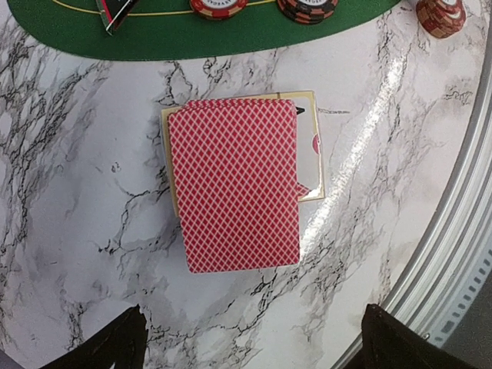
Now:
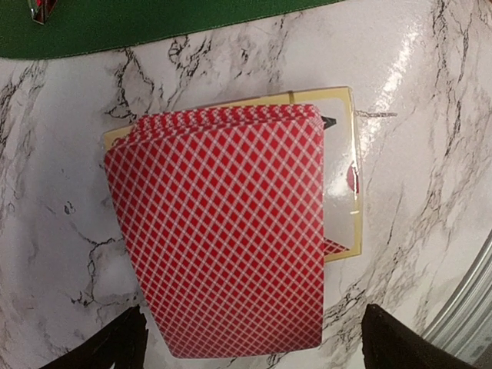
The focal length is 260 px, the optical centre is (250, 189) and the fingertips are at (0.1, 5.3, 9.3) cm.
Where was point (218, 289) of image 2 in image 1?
[232, 215]
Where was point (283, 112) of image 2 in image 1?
[273, 102]
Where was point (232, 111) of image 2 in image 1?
[244, 100]
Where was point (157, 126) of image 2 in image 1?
[200, 105]
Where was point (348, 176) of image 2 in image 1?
[313, 143]
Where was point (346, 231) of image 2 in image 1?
[312, 179]
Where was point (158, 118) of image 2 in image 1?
[200, 102]
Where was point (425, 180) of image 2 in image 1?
[373, 158]
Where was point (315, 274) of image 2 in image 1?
[292, 206]
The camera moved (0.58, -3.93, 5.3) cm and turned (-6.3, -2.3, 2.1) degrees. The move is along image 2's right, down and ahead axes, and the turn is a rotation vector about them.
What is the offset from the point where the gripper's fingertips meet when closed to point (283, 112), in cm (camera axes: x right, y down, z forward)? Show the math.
In image 1: (273, 102)
Lens distortion: small
With the camera's turn undone = (273, 102) rotated by (6.3, 2.3, -2.1) degrees = (281, 67)
Parallax in y = 67 - 112 = -45 px
Pixels from centre = 67 - 189 = -122 px
Depth = (focal length * move down - pixels from centre * move ahead) / parallax = (260 * (-3.93) - (-122) * 5.3) / (-45) = (-1021.8 - (-646.6)) / (-45) = -375.2 / (-45) = 8.3 cm
Right of the camera = (x - centre x) * depth / focal length = (283 - 250) * 8.3 / 260 = 1.1 cm
Down from the camera = (y - centre y) * depth / focal length = (112 - 189) * 8.3 / 260 = -2.5 cm
From the fingertips = (right, down, depth) - fingertips = (1.1, -2.5, 8.3) - (0.1, 5.3, 9.3) = (1.0, -7.8, -1.0) cm
Would the fingertips close on that exact spot? no
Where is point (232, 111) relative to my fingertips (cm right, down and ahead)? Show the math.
In image 1: (244, 100)
Lens distortion: too large to triangulate
Depth by eye ≈ 7.9 cm
Right of the camera = (x - centre x) * depth / focal length = (232 - 250) * 7.9 / 260 = -0.5 cm
Down from the camera = (y - centre y) * depth / focal length = (111 - 189) * 7.9 / 260 = -2.4 cm
From the fingertips = (right, down, depth) - fingertips = (-0.5, -2.4, 7.9) - (0.1, 5.3, 9.3) = (-0.6, -7.7, -1.4) cm
Would the fingertips close on that exact spot? no
